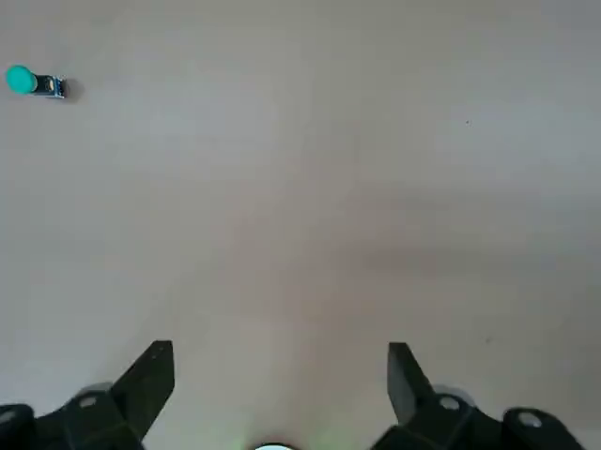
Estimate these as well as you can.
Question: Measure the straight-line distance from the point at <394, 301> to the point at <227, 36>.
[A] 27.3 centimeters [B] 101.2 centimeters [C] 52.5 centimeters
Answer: [C] 52.5 centimeters

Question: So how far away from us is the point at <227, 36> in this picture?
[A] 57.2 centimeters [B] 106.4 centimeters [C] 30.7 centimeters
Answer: [A] 57.2 centimeters

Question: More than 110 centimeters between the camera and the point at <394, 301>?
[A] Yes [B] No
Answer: [B] No

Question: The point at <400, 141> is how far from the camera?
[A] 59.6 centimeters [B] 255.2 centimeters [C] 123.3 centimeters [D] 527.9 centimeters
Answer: [A] 59.6 centimeters

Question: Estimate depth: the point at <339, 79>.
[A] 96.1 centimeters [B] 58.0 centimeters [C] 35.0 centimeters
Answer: [B] 58.0 centimeters

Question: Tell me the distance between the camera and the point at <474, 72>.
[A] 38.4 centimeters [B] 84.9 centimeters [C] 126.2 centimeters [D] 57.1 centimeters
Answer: [D] 57.1 centimeters

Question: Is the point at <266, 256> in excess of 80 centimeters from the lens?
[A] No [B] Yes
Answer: [A] No

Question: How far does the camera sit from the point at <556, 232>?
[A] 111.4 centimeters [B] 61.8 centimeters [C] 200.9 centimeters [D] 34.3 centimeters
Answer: [B] 61.8 centimeters

